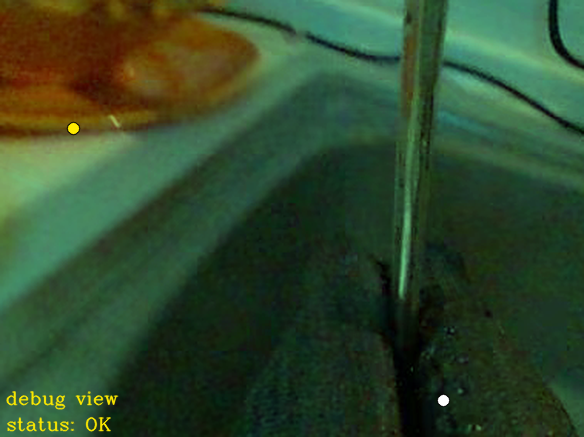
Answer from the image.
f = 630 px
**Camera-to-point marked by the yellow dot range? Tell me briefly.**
Roughly 11.5 in.

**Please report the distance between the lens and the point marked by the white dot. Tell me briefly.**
About 2.5 in.

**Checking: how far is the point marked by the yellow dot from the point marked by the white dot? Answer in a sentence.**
My estimate is 10.4 in.

